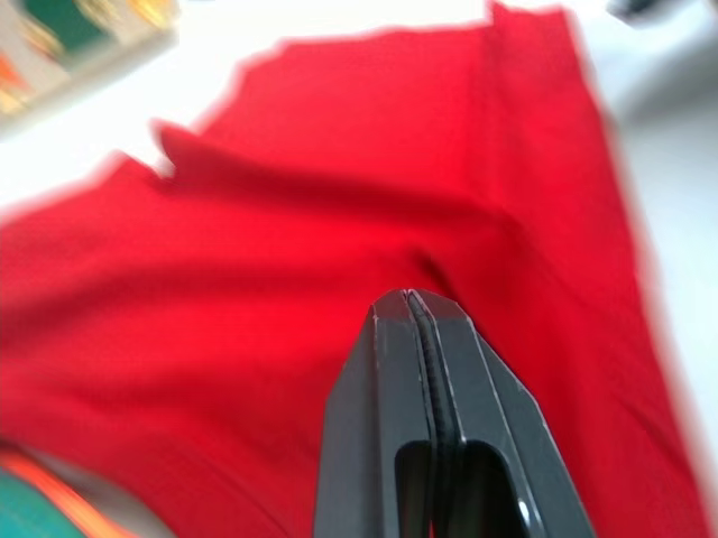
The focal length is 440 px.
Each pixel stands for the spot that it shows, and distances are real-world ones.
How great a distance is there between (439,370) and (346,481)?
2.1 cm

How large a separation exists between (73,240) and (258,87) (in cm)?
15.1

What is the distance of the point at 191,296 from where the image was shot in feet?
0.576

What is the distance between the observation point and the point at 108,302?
0.180 meters

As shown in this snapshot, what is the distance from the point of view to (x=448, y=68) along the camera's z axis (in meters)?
0.262

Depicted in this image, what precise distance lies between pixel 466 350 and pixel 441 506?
22 mm

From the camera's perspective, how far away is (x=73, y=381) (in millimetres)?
160

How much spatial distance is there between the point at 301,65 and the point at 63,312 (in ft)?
0.721

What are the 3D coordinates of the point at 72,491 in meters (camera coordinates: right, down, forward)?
(-0.086, 0.067, 0.131)

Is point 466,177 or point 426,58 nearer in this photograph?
point 466,177

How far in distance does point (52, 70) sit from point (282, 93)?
9.28 inches

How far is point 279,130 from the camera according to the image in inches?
9.77

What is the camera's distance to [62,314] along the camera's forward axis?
17.8cm

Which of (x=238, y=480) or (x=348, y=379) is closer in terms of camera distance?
(x=348, y=379)

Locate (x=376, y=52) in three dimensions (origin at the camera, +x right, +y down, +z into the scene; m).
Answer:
(0.012, -0.148, 0.300)

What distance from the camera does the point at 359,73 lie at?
284 mm

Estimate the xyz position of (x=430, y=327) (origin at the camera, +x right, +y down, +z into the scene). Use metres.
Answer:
(0.012, 0.010, 0.073)

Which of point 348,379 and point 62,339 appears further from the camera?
point 62,339

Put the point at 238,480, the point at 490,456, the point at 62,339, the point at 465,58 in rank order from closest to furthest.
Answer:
the point at 490,456, the point at 238,480, the point at 62,339, the point at 465,58

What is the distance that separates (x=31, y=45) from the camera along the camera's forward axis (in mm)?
357

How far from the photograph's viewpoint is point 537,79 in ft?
0.784

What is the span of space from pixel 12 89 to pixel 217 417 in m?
0.387

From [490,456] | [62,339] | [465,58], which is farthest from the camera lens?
[465,58]
